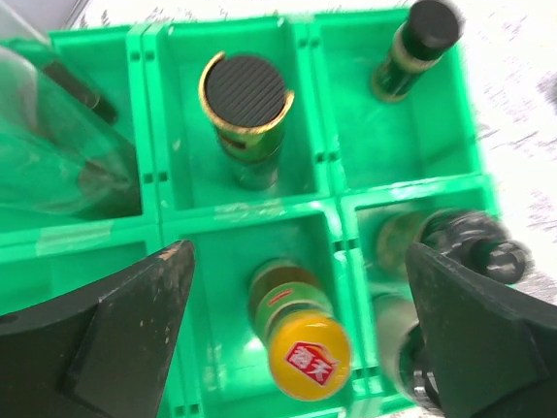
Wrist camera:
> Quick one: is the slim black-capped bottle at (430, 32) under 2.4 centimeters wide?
No.
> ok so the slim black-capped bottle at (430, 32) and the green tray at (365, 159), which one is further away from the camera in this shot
The green tray.
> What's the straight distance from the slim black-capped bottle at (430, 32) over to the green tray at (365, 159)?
126 millimeters.
